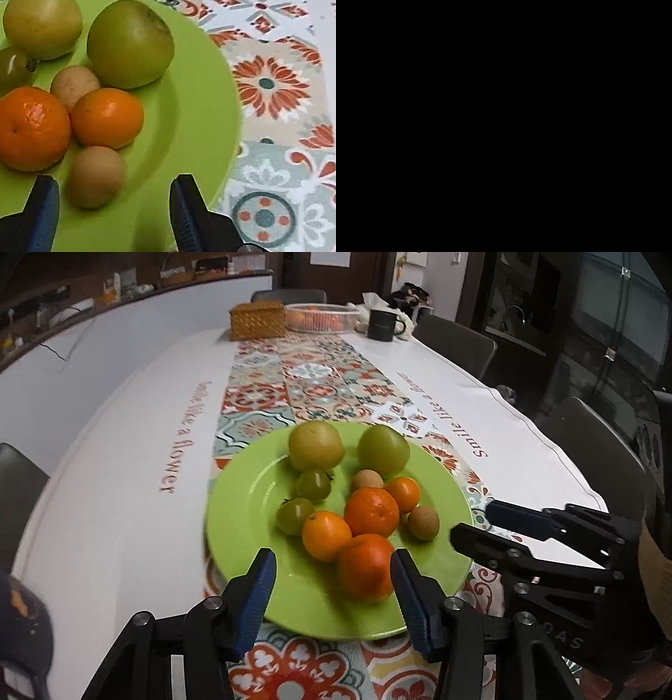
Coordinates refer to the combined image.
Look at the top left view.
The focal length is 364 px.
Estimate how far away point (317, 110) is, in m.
0.197
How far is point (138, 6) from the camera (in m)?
0.192
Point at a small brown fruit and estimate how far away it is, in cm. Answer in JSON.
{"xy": [94, 175], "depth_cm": 15.2}
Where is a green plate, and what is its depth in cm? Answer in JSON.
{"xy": [198, 106], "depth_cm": 18.7}
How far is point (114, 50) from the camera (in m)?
0.188
